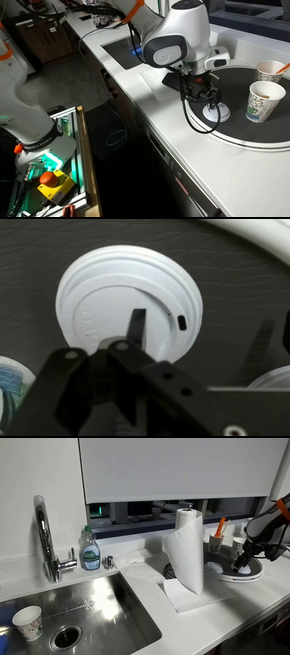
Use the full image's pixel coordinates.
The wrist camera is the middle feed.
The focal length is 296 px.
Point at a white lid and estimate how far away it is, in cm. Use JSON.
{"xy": [117, 279], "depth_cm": 15.8}
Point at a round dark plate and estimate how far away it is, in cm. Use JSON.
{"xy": [1, 239], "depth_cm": 17.1}
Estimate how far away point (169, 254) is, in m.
0.168
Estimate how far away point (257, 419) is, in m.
0.084
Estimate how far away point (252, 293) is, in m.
0.177
